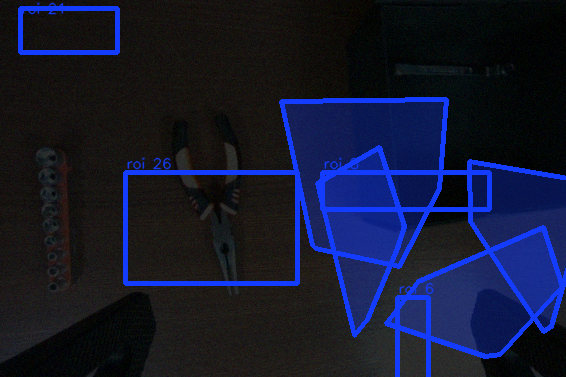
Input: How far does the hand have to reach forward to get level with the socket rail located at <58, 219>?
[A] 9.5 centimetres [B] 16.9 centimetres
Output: [B]
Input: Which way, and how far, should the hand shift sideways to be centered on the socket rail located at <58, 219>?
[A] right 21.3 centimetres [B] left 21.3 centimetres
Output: [B]
